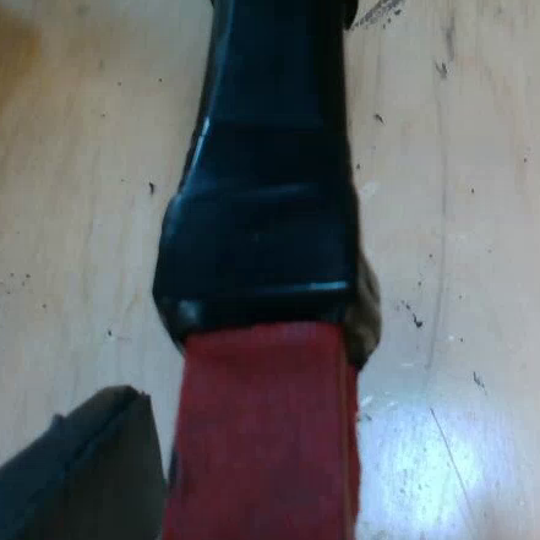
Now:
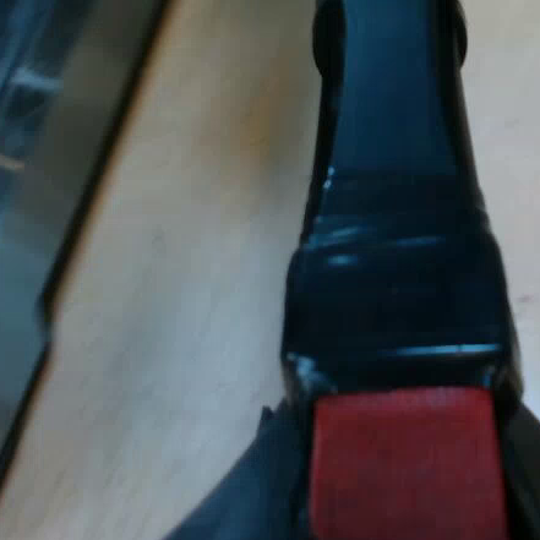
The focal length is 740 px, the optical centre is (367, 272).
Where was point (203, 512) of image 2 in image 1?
on the gripper
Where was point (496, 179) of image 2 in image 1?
hidden
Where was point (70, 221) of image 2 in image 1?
out of view
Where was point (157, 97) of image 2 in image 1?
out of view
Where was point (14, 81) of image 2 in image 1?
out of view
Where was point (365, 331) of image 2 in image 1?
moved
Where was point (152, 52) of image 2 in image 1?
out of view
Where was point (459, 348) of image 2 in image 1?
moved
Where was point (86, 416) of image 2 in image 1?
out of view
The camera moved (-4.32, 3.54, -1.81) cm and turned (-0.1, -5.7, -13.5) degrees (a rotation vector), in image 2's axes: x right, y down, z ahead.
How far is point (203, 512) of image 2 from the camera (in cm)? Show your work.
Match in image 1: it moves with the camera, so can't triangulate
Depth ≈ 8.0 cm
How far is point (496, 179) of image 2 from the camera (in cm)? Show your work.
Match in image 1: hidden, so can't triangulate
Depth ≈ 26.7 cm
